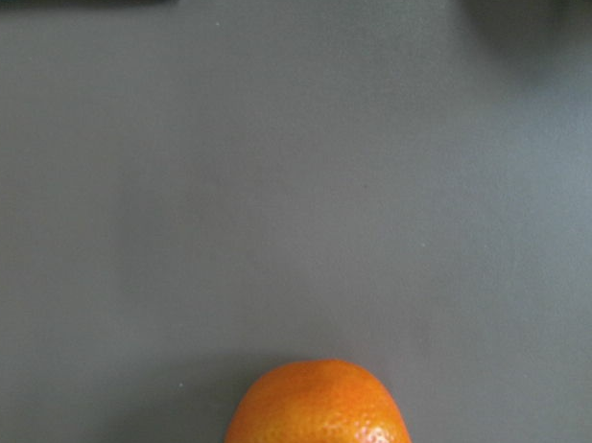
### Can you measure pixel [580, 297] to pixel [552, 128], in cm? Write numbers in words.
Eight centimetres.

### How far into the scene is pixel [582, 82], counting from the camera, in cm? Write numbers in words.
Nineteen centimetres.

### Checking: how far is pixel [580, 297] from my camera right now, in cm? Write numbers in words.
Nineteen centimetres.

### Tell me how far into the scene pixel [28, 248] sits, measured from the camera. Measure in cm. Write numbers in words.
Twenty centimetres.

